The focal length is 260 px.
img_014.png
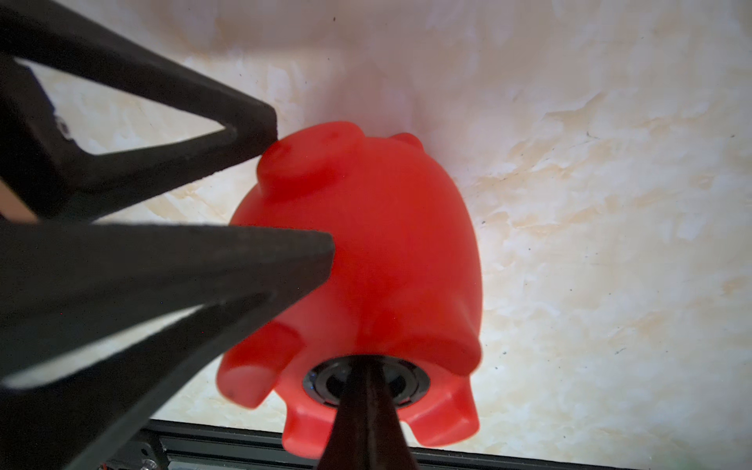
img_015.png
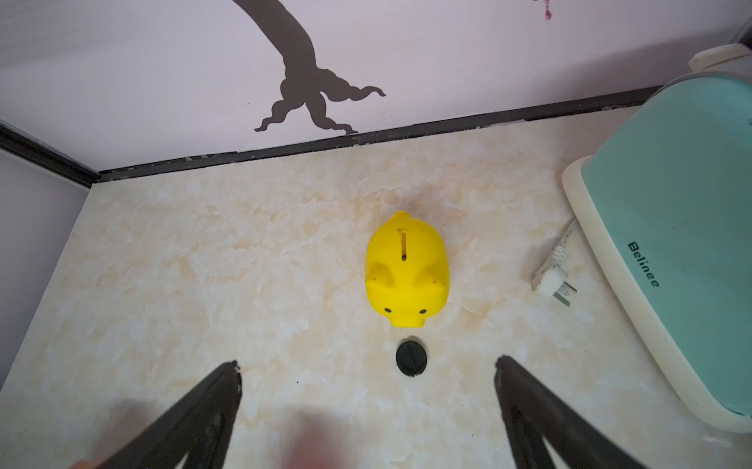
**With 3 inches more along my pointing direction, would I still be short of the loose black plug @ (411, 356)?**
yes

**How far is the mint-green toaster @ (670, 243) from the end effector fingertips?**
Estimated at 12.0 inches.

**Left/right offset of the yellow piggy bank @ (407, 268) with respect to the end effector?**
Something like 1.6 inches to the right.

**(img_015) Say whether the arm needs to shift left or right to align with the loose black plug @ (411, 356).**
I'm going with right.

